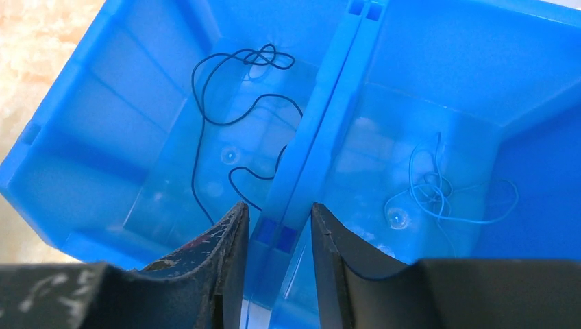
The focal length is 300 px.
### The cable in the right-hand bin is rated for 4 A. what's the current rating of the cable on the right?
4 A

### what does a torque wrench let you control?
It lets you tighten a fastener to a specific torque.

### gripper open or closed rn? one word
Open

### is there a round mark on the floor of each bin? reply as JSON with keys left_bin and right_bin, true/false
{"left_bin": true, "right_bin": true}

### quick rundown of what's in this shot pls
Two blue plastic bins sit side by side on a light beige surface, each with a loose cable lying on the bottom. The one on the left is dark and the one on the right is bluer. Black gripper fingers show at the bottom edge, near the rims between the bins.

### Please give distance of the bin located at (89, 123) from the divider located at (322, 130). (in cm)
about 15.0 cm

